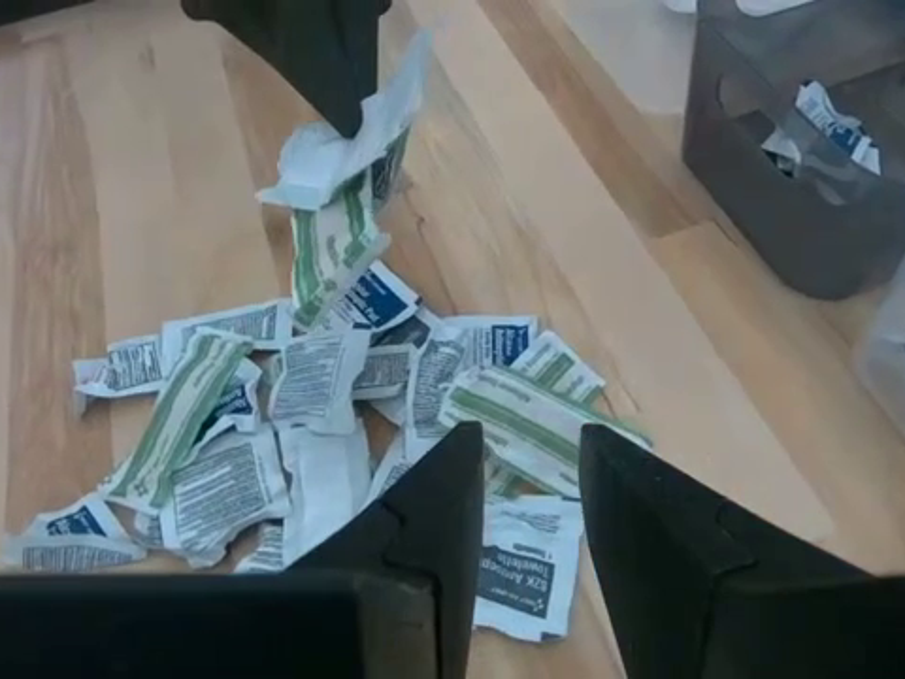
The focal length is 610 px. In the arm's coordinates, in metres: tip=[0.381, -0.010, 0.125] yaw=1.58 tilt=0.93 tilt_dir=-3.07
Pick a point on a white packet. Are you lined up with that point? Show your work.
White packet: pixel (534, 521)
Spot straight below the gripper: (535, 590)
Gap right in the picture ~ 0.000 m
Gap up in the picture ~ 0.023 m
Picture right, in the arm's axes = (cos(yaw), sin(yaw)) = (cos(1.58), sin(1.58)) = (-0.009, 1.000)
Picture up, in the arm's axes = (-sin(yaw), cos(yaw)) = (-1.000, -0.009)
Move = gap right * picture right + gap up * picture up = 0.000 * (-0.009, 1.000) + 0.023 * (-1.000, -0.009) = (-0.023, 0.000) m
Goal = tip + move = (0.381, -0.010) + (-0.023, 0.000) = (0.358, -0.010) m
Length of the move = sqrt((-0.023)**2 + 0.000**2) = 0.023 m
Lined up (within 0.02 m)? 0.023 >= 0.02, so no
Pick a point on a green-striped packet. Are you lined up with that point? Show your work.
Green-striped packet: pixel (140, 481)
Spot straight below the gripper: (535, 590)
Gap right in the picture ~ -0.158 m
Gap up in the picture ~ 0.042 m
Picture right, in the arm's axes = (cos(yaw), sin(yaw)) = (cos(1.58), sin(1.58)) = (-0.009, 1.000)
Picture up, in the arm's axes = (-sin(yaw), cos(yaw)) = (-1.000, -0.009)
Move = gap right * picture right + gap up * picture up = -0.158 * (-0.009, 1.000) + 0.042 * (-1.000, -0.009) = (-0.041, -0.158) m
Goal = tip + move = (0.381, -0.010) + (-0.041, -0.158) = (0.340, -0.168) m
Length of the move = sqrt((-0.041)**2 + (-0.158)**2) = 0.163 m
Lined up (within 0.02 m)? 0.163 >= 0.02, so no
